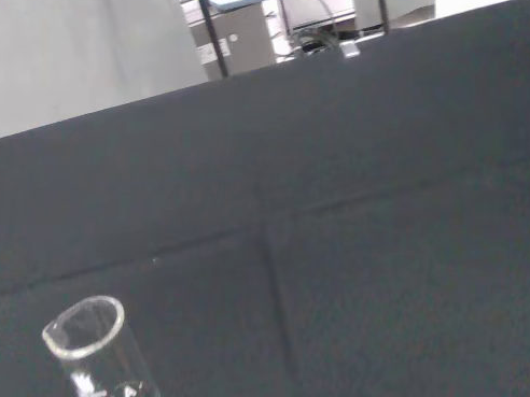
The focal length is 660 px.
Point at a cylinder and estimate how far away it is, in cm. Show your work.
Location: (84, 328)
Opposite edges: (65, 372), (135, 342)
Span in pixels = √((135 - 65)² + (372 - 342)²) = 76 px
Actual span ≈ 2.5 cm
Depth = focal length × actual span / span in pixels = 660 × 2.5 / 76 = 21.7 cm
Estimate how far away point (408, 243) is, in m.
0.520
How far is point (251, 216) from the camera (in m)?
0.600
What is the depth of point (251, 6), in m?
2.175
